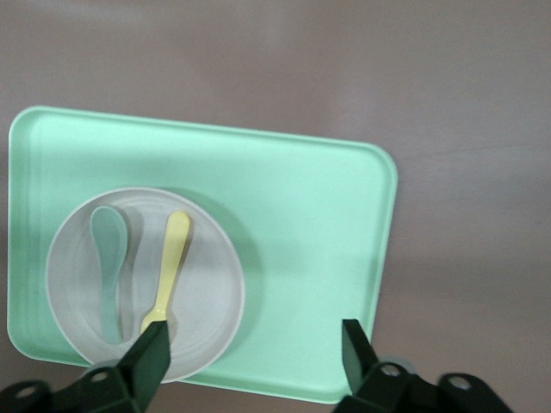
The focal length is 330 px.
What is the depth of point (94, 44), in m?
0.322
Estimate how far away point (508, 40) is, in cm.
29.7
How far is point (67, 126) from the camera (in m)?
0.332
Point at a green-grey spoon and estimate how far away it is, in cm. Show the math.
Position in the image: (108, 225)
Opposite edges: (106, 206), (120, 340)
Span in the image = √((120 − 106)² + (340 − 206)²) = 135 px
True span ≈ 14.4 cm
Depth = focal length × true span / span in the image = 330 × 14.4 / 135 = 35.2 cm
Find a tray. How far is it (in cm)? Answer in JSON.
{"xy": [301, 204], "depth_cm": 32.6}
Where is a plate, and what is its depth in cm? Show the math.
Position in the image: (207, 303)
Opposite edges: (47, 256), (243, 306)
Span in the image = √((243 − 47)² + (306 − 256)²) = 202 px
True span ≈ 20.0 cm
Depth = focal length × true span / span in the image = 330 × 20.0 / 202 = 32.7 cm
